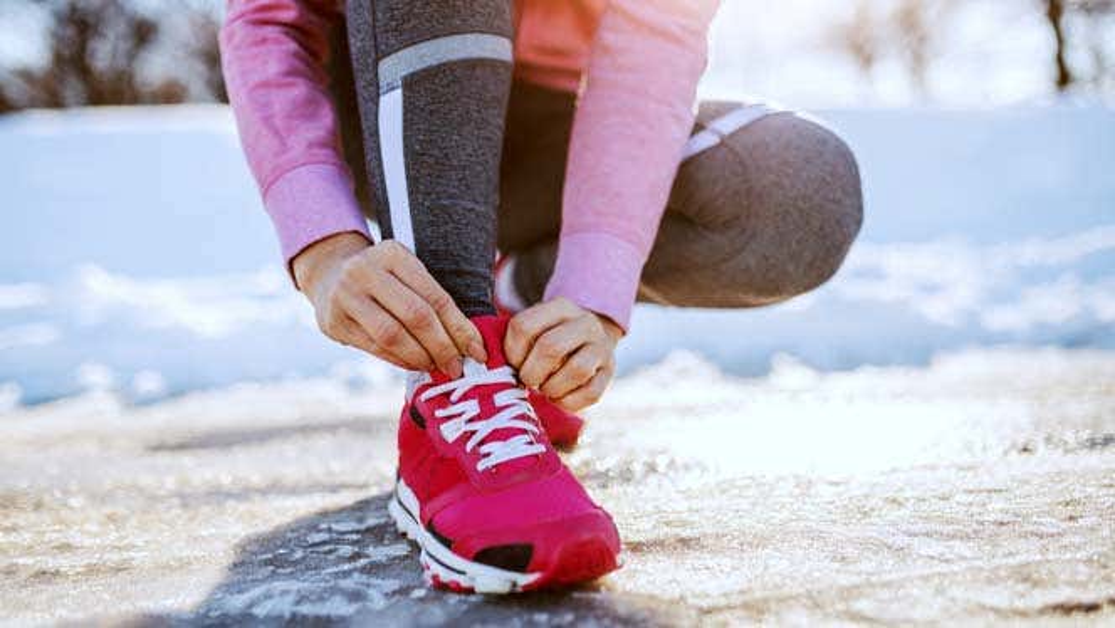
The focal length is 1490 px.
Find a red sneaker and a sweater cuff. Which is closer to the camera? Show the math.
Red sneaker: pixel (492, 484), depth ≈ 110.6 cm
Sweater cuff: pixel (313, 207), depth ≈ 122.0 cm
Comparison: 110.6 < 122.0
Answer: red sneaker
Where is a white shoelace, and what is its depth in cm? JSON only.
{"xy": [491, 423], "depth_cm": 112.8}
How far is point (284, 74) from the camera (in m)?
1.298
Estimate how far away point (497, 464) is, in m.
1.113
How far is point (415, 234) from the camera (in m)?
1.172
